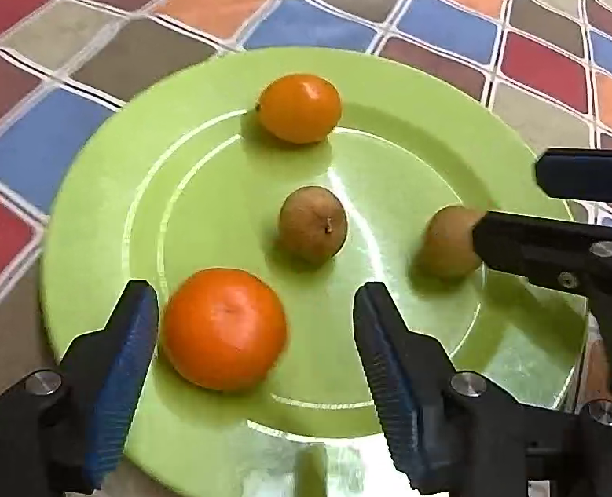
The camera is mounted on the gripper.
Q: Is the surface at <392, 182> at less than 500 millimeters from the camera?
A: Yes.
Q: Is the surface at <606, 286> at less than 200 millimeters from the camera?
A: Yes.
Q: Is the surface at <105, 363> at less than 40 millimeters from the camera?
A: No.
